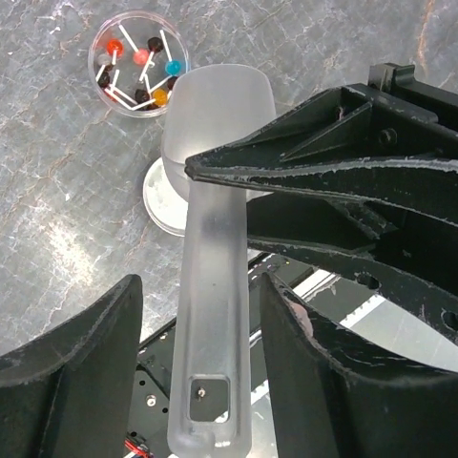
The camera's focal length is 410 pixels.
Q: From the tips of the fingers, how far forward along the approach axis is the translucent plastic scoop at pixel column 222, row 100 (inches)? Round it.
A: 4 in.
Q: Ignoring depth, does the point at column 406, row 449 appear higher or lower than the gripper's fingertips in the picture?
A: Lower.
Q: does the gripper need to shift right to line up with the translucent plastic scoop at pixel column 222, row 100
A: Yes.
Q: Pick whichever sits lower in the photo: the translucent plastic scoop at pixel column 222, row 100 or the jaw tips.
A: The jaw tips.
